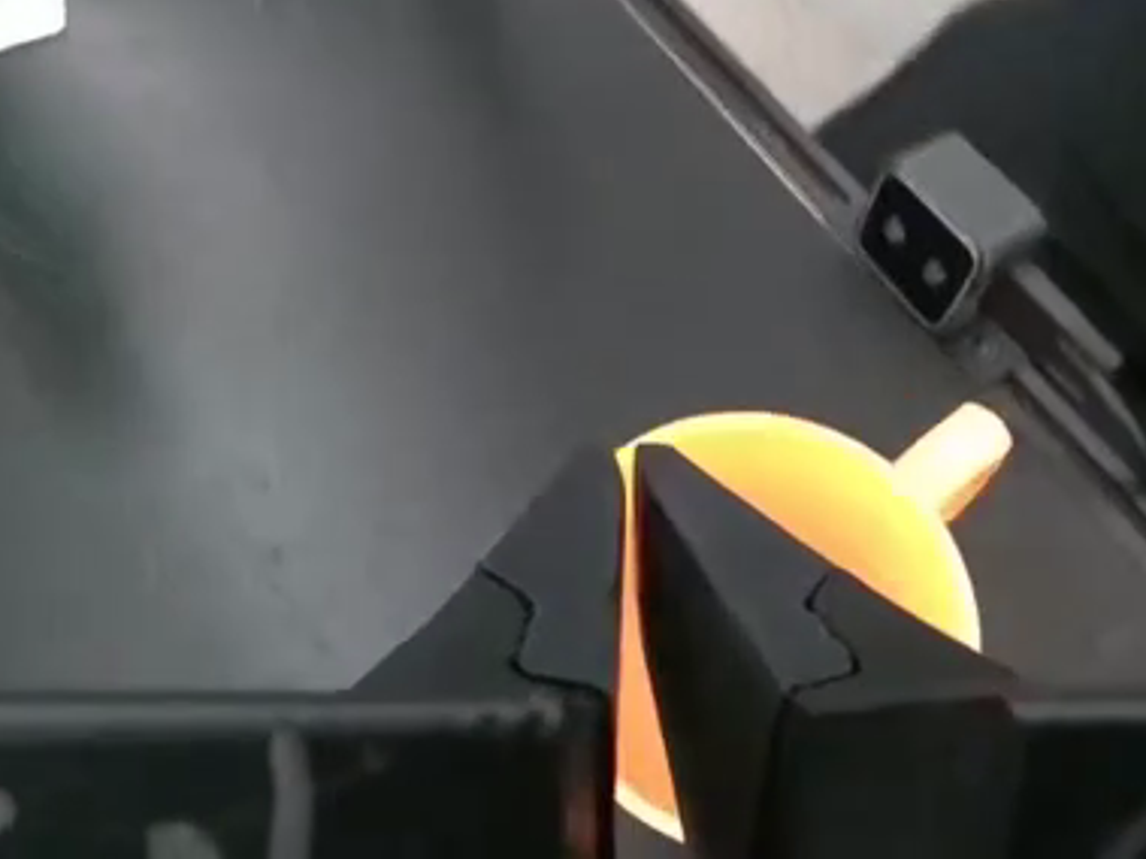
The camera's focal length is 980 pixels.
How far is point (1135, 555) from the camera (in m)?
0.271
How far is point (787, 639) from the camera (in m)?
0.064
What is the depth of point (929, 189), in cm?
28.5
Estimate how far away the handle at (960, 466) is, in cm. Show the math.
Physical span ~ 1.6 cm
Endpoints: (928, 433), (981, 487)
Span in the image = sqrt((981 - 928)**2 + (487 - 433)**2) = 76 px
Distance from the camera = focal length * physical span / span in the image = 980 * 1.6 / 76 = 20.6 cm
